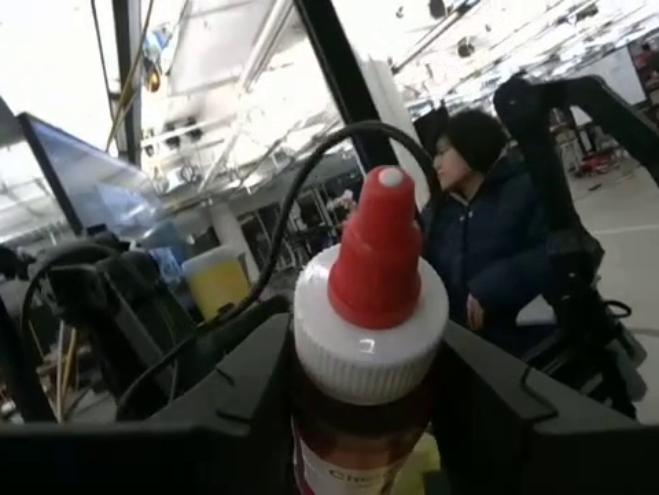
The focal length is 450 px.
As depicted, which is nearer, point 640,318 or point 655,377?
point 655,377

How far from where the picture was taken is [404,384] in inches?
3.14

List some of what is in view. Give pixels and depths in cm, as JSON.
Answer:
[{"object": "white collar", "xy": [360, 369], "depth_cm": 7.5}, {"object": "red nozzle cap", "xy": [378, 255], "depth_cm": 7.0}]

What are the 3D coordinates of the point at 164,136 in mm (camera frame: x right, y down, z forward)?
(-1699, -1133, 4524)

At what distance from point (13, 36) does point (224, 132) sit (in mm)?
2209

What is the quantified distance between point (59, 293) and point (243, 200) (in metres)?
4.430

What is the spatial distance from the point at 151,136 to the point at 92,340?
4588 millimetres

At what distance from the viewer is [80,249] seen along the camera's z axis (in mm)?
377

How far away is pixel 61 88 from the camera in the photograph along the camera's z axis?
302.8cm

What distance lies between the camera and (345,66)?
524 millimetres

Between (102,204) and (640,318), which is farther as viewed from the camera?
(640,318)

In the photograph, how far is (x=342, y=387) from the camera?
0.079 meters

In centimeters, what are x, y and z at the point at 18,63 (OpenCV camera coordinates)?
(-192.4, -113.4, 269.1)

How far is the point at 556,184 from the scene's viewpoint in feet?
2.088

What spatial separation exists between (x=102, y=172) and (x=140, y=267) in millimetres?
661

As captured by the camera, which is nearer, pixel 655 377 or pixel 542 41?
pixel 655 377

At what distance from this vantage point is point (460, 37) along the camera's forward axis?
15.784ft

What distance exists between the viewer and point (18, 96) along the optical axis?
294.0 cm
